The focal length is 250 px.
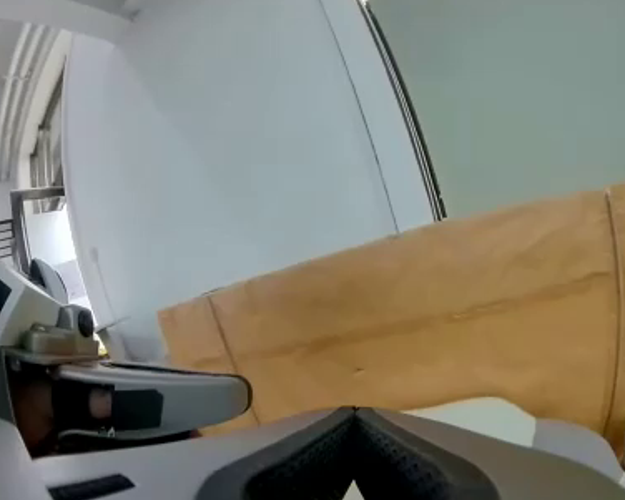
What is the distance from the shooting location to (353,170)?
667 mm

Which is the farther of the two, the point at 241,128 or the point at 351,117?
the point at 241,128

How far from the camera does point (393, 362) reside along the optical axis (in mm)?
608

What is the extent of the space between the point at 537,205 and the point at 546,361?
1.288ft

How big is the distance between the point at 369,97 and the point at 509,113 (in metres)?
0.430

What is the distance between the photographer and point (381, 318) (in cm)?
60.5

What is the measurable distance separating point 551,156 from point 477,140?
0.768 feet

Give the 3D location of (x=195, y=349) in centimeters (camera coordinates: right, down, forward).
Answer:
(-48.1, 38.0, 94.1)

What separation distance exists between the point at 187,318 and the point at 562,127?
56.41 inches

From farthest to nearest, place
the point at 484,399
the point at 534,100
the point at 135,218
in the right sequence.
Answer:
1. the point at 135,218
2. the point at 534,100
3. the point at 484,399

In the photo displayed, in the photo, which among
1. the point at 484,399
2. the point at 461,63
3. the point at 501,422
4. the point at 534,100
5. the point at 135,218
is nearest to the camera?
the point at 501,422

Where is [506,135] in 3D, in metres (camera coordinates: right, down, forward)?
(0.553, -0.370, 0.596)

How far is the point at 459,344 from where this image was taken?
52.2 cm

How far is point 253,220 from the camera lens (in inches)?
32.82

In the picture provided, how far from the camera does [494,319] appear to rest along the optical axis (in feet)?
1.568

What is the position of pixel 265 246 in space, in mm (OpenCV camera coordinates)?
(-153, -12, 827)

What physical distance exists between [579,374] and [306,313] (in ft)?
2.546

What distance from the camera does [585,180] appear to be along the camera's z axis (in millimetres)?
489

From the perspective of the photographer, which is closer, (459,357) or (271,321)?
(459,357)

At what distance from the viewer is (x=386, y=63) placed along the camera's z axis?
604mm

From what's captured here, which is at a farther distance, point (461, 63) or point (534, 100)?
point (461, 63)

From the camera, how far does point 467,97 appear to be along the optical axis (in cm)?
63.1

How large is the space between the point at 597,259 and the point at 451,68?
2.261 ft
